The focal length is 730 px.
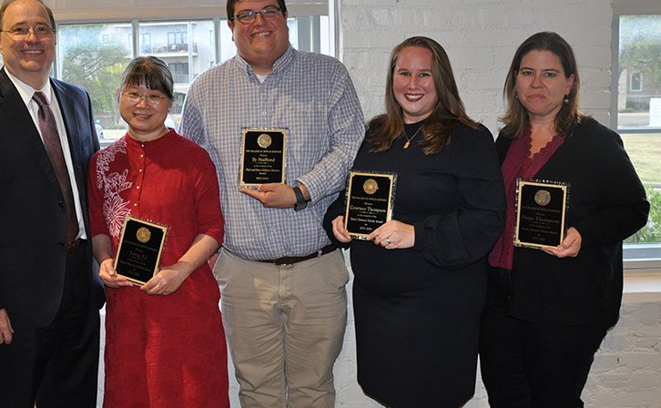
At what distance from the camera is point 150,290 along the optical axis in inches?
94.5

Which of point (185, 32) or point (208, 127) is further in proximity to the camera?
point (185, 32)

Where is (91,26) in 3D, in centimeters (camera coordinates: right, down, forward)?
(-105, -78, 318)

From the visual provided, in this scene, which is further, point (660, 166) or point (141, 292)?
point (660, 166)

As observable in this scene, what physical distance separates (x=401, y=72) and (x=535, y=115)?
524 millimetres

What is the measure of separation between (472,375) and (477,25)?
142 cm

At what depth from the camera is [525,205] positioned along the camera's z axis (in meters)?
2.43

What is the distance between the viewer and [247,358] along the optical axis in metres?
2.72

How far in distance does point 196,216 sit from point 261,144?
1.13 feet

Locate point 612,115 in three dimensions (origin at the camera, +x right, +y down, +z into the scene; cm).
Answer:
(128, -40, 342)

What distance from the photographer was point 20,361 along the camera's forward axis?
2.44 meters

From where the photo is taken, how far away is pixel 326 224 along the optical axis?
8.61 ft

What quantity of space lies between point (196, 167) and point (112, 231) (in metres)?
0.37

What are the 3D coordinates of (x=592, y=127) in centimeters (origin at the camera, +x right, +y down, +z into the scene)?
(90, -26, 257)

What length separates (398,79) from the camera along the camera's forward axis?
2.49 meters

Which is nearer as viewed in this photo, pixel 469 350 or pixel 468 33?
pixel 469 350

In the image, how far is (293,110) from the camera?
8.70ft

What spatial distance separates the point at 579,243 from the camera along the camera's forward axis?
8.01ft

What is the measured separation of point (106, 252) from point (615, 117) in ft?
7.70

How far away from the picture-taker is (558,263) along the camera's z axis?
8.24 ft

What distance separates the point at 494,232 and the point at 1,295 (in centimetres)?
165
